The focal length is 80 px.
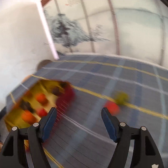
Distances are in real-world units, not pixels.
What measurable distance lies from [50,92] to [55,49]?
169.4 cm

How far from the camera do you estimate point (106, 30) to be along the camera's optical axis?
2.456ft

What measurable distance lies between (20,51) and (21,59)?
193 millimetres

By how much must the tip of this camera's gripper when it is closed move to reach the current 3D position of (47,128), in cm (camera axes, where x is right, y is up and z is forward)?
(-3.1, -0.3, -6.0)

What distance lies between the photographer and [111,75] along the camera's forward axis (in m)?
0.319

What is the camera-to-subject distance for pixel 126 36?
60.9cm

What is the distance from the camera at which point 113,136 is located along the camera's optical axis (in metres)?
0.062

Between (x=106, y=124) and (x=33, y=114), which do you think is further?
(x=33, y=114)

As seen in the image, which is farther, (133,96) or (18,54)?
(18,54)

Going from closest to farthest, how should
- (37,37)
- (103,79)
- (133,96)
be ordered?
(133,96) < (103,79) < (37,37)

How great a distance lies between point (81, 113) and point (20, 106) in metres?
0.243

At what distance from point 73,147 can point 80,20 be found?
1371 millimetres

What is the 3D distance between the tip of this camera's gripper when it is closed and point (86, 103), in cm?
10.6

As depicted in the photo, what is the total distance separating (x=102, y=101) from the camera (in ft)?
0.741

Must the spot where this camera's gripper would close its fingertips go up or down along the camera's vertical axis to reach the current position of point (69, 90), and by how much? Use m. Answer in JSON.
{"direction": "up", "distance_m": 0.024}

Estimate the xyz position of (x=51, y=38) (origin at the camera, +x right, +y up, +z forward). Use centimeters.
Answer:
(-73.1, 106.3, 150.6)

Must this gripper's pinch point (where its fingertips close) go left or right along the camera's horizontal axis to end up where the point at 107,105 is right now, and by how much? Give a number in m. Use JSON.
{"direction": "right", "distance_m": 0.065}

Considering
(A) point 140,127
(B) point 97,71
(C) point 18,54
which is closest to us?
(A) point 140,127

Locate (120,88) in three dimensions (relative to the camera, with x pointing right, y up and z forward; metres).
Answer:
(0.125, -0.016, 0.252)

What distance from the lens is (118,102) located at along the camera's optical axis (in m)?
0.194

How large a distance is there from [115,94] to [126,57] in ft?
1.151

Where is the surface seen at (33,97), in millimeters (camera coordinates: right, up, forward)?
(-215, -58, 289)

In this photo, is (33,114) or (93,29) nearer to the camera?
(33,114)

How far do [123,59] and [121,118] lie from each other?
0.393 m

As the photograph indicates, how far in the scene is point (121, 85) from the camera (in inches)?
10.27

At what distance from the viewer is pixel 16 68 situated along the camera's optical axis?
1163 millimetres

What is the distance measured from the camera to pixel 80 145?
0.136 meters
